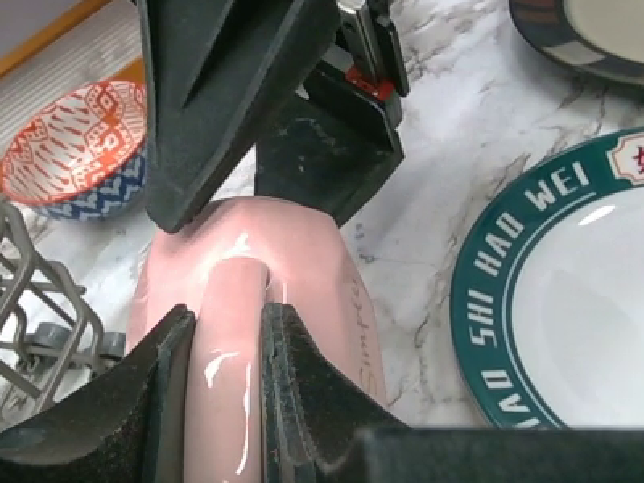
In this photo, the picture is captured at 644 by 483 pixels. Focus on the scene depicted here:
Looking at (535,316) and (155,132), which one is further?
(535,316)

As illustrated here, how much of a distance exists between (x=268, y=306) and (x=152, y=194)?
0.199 ft

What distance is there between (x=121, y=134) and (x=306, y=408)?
41.6cm

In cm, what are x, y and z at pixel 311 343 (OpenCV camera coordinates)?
(-0.2, 1.9, 11.7)

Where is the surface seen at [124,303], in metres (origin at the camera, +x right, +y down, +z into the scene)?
(-0.123, 0.039, 0.383)

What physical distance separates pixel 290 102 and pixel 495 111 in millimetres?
167

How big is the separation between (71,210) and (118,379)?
320mm

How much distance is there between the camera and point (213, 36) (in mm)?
177

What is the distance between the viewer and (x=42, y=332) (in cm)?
34.4

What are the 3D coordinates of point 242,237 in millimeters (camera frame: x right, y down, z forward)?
(-22, -1, 170)

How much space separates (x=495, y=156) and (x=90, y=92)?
0.937ft

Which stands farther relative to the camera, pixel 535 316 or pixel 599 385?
pixel 535 316

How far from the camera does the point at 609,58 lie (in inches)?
14.92

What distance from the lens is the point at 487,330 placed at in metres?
0.287

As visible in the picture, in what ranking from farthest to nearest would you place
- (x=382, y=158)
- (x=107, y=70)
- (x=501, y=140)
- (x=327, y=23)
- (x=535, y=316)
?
(x=107, y=70) → (x=501, y=140) → (x=535, y=316) → (x=382, y=158) → (x=327, y=23)

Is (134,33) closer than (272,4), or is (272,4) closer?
(272,4)

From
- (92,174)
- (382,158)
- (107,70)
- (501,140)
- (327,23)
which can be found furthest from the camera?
(107,70)

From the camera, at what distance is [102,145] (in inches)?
18.23

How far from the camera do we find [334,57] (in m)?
0.246

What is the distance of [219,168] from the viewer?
174mm

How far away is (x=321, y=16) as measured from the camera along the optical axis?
17.0cm

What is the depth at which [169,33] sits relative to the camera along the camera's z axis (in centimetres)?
18.8

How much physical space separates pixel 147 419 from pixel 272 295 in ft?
0.276
